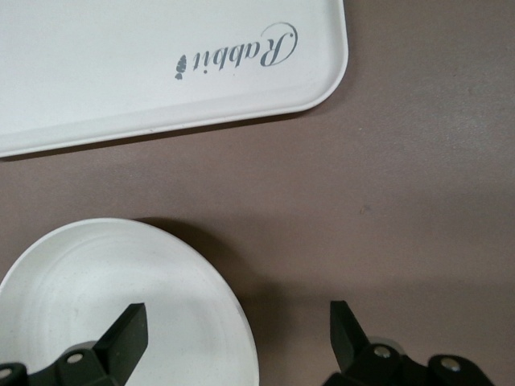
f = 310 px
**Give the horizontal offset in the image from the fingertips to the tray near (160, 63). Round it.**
Something like 0.06 m left.

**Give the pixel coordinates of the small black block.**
I don't see a small black block.

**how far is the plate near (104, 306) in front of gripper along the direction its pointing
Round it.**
0.06 m.

